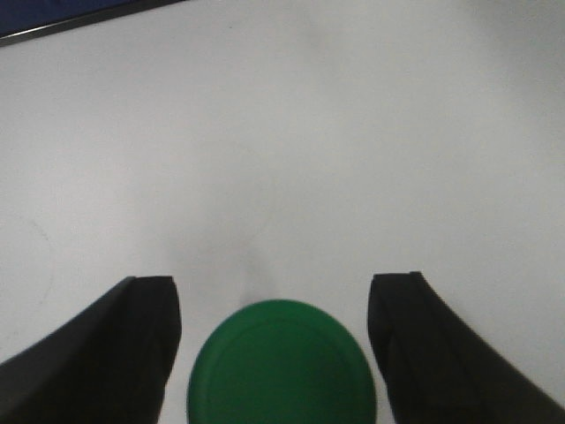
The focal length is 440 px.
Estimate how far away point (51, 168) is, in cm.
19.3
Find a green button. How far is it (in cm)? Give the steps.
Position in the image: (281, 362)
Edge pixels: (196, 362), (365, 362)
Span in pixels = 365 - 196 = 169 px
Real span: about 4.5 cm
Depth = focal length * real span / span in pixels = 440 * 4.5 / 169 = 11.7 cm
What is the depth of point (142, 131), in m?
0.20
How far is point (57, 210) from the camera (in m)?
0.19
